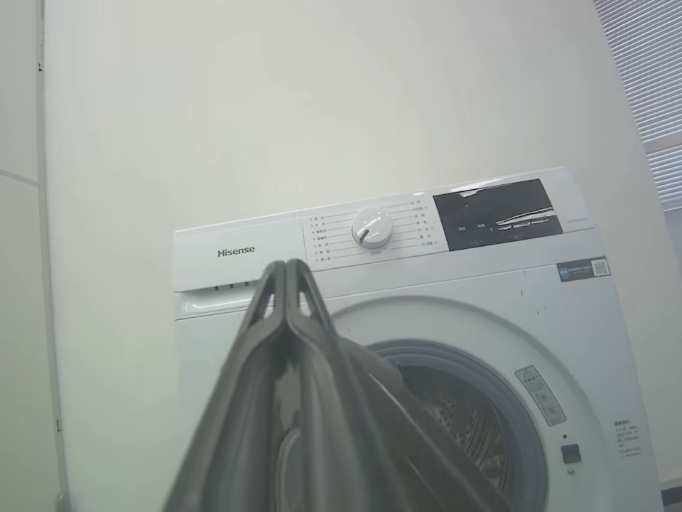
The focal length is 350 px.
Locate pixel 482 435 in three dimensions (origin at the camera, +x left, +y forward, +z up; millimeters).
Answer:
(-195, 509, -251)

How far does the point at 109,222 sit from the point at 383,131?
95.4 centimetres

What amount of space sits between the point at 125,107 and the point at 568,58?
147.7 cm

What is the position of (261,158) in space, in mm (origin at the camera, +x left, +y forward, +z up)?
(262, 1106, 317)

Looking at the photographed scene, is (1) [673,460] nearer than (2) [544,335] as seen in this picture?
No

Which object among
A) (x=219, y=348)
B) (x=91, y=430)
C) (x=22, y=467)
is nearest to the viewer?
(x=219, y=348)

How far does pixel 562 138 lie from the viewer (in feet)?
3.639

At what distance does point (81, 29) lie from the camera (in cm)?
115.4

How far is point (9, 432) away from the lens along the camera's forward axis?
33.05 inches

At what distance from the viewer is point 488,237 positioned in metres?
0.502

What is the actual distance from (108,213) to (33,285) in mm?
314

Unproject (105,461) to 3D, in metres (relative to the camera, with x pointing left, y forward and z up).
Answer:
(0.736, 1.010, -0.649)

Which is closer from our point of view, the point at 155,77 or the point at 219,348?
the point at 219,348

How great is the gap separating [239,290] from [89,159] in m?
1.035

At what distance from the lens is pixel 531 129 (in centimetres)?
111.3

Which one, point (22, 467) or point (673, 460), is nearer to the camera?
point (22, 467)

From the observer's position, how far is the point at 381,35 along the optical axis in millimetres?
1145

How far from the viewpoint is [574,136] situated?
111.0 centimetres

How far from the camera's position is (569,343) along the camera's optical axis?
0.476m

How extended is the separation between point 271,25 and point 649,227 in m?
1.349

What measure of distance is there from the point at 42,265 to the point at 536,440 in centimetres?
134.3

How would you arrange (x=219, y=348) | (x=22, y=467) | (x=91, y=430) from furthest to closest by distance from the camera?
(x=91, y=430)
(x=22, y=467)
(x=219, y=348)

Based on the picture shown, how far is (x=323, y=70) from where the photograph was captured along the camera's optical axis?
1.133m
